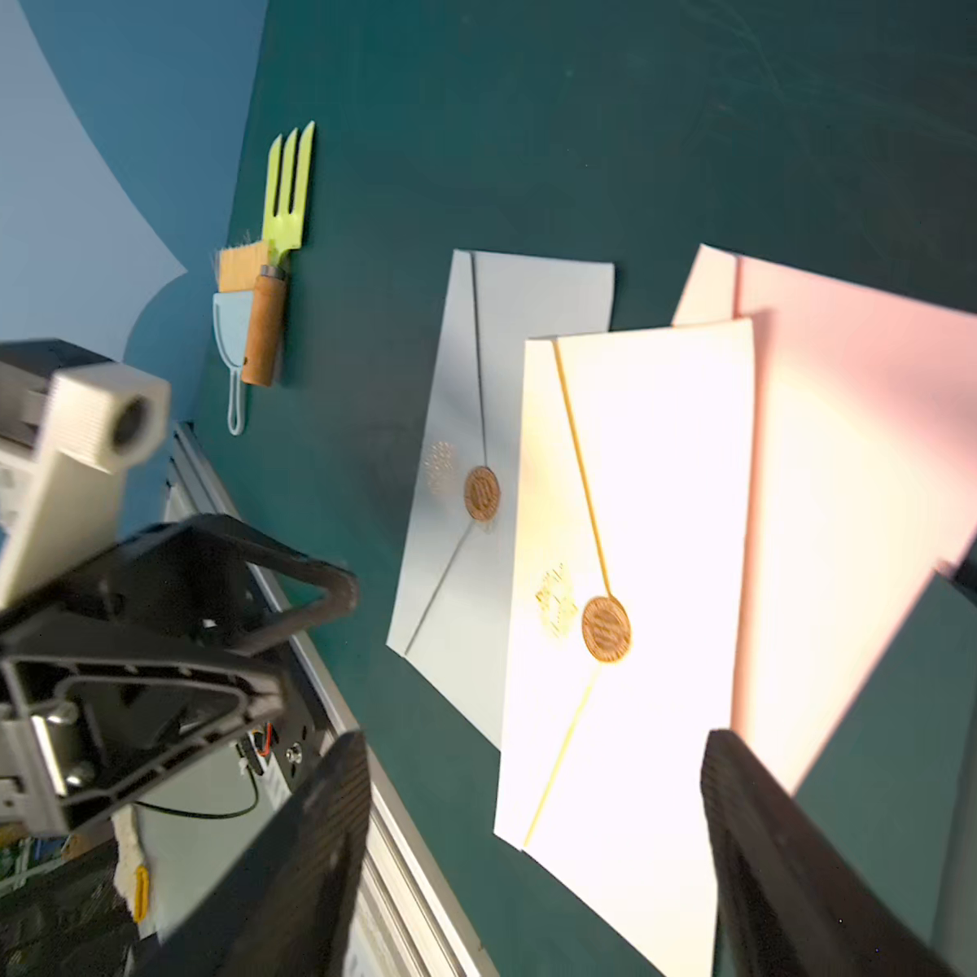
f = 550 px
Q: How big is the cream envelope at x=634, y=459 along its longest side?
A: I'd put the cream envelope at x=634, y=459 at 9 inches.
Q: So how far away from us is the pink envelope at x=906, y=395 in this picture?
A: About 6 inches from the camera.
